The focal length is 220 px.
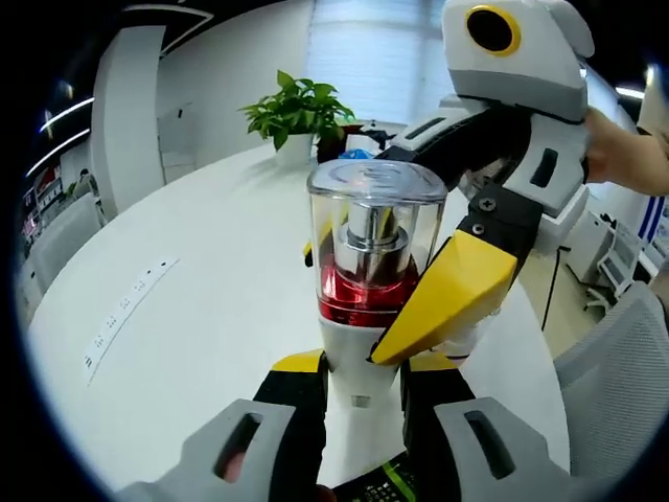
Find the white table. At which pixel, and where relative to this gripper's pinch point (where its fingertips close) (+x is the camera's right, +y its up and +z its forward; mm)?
(188, 314), offset (-202, -20, 81)

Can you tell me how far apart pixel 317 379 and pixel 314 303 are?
0.170m

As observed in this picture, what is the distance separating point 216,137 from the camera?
1.830 metres

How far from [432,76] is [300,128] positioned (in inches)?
65.76

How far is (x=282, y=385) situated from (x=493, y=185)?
0.358ft

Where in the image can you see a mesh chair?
[617,365]

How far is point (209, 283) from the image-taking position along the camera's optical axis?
0.823ft

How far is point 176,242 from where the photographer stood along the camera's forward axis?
0.321 metres

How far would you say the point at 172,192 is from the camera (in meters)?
0.553

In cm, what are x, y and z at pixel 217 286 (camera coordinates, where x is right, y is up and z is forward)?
(-18.3, -3.9, 25.0)

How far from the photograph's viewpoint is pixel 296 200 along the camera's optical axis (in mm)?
483

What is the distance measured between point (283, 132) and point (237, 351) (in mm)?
641

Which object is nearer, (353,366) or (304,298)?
(353,366)

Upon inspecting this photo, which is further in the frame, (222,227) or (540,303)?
(540,303)

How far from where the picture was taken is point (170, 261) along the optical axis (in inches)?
10.83

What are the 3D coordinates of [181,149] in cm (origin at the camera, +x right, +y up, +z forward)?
(-220.1, 135.6, 187.1)

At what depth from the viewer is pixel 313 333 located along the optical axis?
0.214m

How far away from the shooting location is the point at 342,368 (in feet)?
0.305

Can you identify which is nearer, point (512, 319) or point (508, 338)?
point (508, 338)
